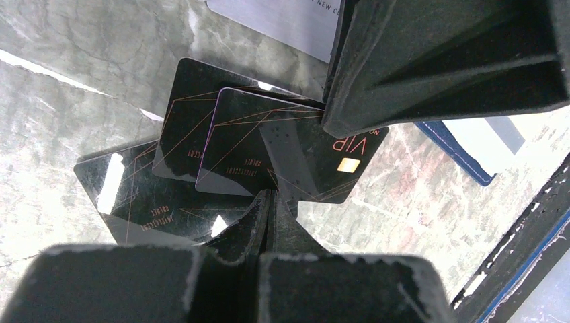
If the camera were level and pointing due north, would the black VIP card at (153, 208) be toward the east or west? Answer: west
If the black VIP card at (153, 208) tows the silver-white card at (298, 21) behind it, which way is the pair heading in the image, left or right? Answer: left
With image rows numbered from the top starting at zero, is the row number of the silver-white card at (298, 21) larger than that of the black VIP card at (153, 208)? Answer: no
